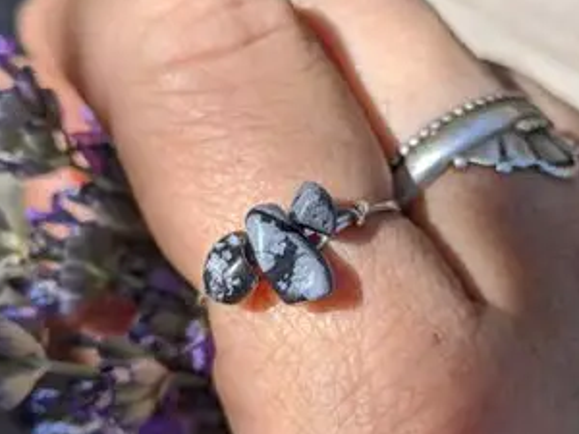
Roughly how long would you say the black gemstone near 288,257 is?

1 centimeter

